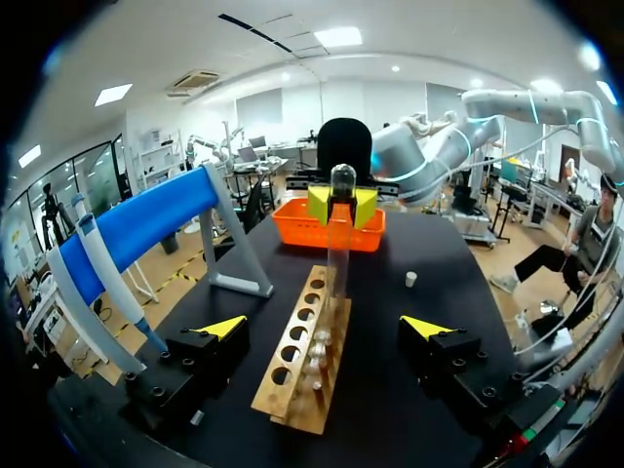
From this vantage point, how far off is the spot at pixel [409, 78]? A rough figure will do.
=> 333 cm
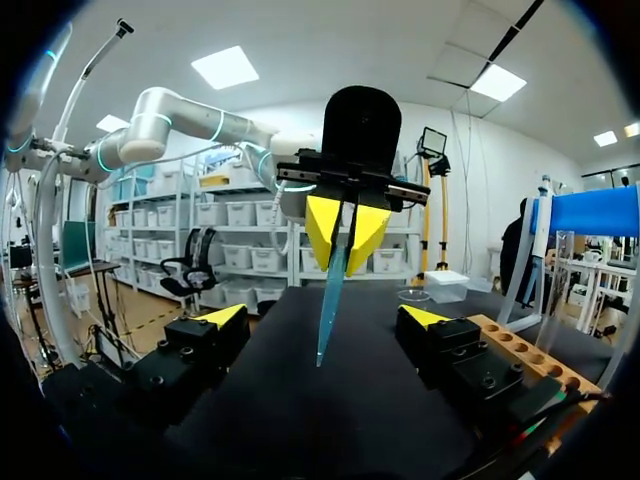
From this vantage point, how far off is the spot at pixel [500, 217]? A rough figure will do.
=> 216 cm
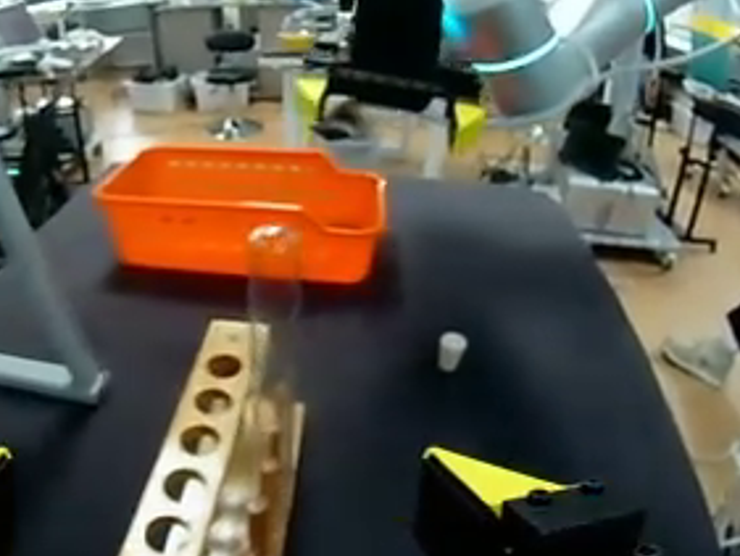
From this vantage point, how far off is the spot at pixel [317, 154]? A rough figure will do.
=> 63 cm
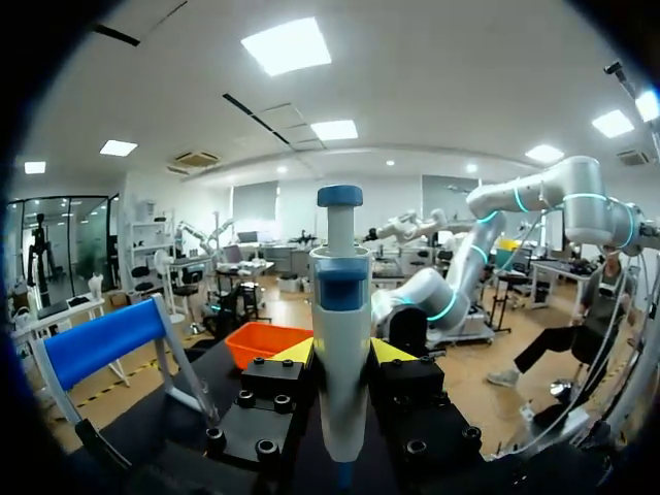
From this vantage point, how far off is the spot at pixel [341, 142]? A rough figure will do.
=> 337 cm
